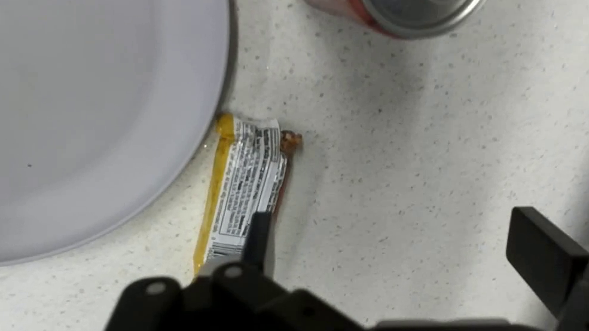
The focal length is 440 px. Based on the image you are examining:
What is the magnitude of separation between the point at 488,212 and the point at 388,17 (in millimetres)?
238

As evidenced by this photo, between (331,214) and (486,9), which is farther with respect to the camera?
(331,214)

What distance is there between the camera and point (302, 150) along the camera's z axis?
10.81 inches

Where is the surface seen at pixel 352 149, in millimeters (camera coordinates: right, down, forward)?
(38, -11, 282)

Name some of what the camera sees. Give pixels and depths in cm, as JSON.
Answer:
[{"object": "wrapper", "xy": [246, 182], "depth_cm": 24.7}]

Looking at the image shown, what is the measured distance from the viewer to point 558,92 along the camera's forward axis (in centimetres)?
30.0

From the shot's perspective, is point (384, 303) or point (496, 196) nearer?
point (496, 196)

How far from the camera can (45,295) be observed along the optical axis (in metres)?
0.276

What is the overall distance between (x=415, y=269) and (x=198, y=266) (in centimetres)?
17.2

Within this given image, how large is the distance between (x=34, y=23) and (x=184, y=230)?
139 mm

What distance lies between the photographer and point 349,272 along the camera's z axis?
1.071ft

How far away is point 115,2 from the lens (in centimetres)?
21.5

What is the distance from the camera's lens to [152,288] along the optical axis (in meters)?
0.105

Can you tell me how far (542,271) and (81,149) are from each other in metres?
0.224

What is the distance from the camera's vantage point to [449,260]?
0.345 metres

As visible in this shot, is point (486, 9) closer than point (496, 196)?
Yes

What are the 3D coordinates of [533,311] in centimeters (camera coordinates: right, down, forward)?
(22.4, 13.7, 39.8)

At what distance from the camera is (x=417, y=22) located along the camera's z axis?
5.84 inches
